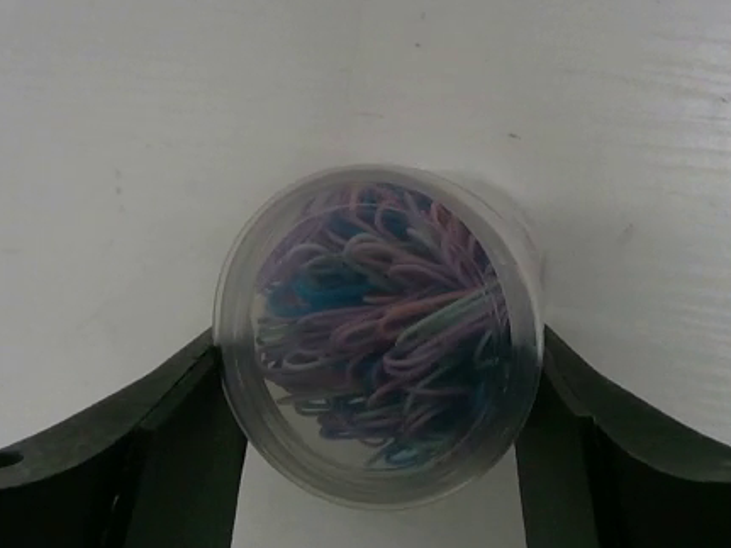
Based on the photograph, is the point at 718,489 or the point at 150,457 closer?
the point at 718,489

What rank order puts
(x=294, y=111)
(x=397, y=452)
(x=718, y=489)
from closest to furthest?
(x=718, y=489)
(x=397, y=452)
(x=294, y=111)

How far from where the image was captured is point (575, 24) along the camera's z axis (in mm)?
146

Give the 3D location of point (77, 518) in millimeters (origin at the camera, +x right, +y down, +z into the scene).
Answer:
(-28, 24, 67)

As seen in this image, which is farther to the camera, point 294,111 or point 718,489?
point 294,111

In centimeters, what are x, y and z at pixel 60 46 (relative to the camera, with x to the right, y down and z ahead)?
(-9.2, -6.9, 20.3)

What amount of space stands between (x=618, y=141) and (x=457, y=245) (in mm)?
53

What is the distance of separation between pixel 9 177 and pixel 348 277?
146mm

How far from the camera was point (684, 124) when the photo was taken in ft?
0.456

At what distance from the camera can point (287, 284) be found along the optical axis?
12.8 centimetres

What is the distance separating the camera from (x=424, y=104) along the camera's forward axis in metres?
0.161

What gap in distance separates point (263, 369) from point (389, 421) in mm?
26

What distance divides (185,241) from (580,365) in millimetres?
123

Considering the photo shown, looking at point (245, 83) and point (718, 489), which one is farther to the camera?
point (245, 83)

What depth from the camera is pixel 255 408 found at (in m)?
0.128

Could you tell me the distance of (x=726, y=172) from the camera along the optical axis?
0.137 meters

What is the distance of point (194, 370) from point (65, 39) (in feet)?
0.459

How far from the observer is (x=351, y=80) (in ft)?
0.550

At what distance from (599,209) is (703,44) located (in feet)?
0.135

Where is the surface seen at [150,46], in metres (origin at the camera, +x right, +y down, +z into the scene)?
(-0.061, -0.065, 0.191)

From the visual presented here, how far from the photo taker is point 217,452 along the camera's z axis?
112 mm

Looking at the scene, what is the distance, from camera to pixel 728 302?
0.139 meters

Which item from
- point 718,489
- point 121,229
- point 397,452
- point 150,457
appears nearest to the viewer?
point 718,489
